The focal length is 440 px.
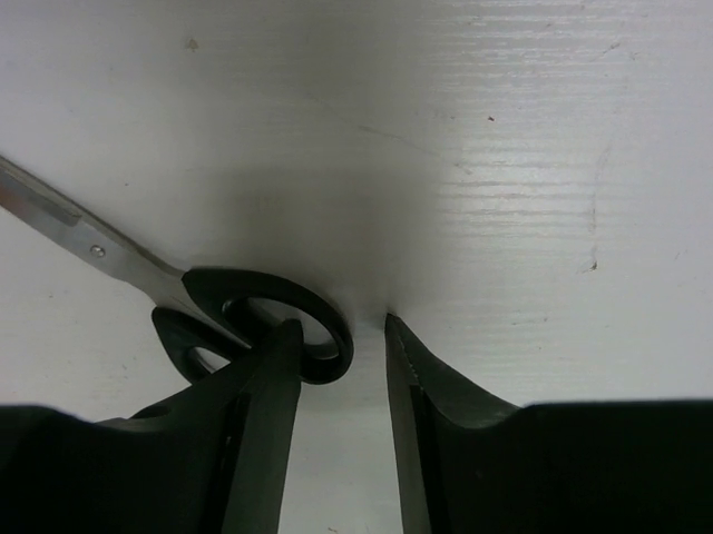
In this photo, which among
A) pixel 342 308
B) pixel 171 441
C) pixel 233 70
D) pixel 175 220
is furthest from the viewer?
pixel 342 308

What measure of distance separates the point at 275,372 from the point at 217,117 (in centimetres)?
6.7

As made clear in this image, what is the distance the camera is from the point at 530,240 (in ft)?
0.44

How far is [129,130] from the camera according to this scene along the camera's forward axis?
0.381ft

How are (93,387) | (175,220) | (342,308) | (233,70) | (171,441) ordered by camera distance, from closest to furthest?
(171,441) < (233,70) < (175,220) < (342,308) < (93,387)

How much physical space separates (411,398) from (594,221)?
0.280 feet

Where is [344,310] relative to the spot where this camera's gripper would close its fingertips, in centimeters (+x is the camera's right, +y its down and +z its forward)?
(0.0, -0.5, 0.5)

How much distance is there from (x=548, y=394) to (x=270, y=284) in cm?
12.3

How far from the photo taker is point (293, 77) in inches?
4.21

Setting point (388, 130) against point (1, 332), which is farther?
point (1, 332)

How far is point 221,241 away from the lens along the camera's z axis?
0.14m

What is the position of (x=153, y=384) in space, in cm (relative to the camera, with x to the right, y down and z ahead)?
(-8.6, 4.8, 18.3)

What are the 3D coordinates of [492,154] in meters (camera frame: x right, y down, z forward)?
(0.036, -0.031, 0.118)

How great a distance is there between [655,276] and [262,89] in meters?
0.13

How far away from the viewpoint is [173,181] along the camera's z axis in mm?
125

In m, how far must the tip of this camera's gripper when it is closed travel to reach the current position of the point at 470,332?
0.05

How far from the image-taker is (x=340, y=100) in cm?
11.0

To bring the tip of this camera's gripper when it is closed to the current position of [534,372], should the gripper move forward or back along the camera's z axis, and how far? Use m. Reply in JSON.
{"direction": "forward", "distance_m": 0.023}

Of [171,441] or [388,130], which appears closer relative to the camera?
[171,441]

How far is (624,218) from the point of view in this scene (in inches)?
5.06

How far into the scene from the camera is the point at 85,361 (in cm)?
17.5

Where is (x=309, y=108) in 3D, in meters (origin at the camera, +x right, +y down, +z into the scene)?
(-0.013, -0.041, 0.111)

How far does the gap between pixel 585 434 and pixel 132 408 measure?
207mm

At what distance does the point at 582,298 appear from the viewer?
148 millimetres

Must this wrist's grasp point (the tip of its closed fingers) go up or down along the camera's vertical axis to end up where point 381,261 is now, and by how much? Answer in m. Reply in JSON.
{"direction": "up", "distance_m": 0.022}

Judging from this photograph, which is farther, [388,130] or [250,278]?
[250,278]

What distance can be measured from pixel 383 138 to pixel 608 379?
0.441 ft
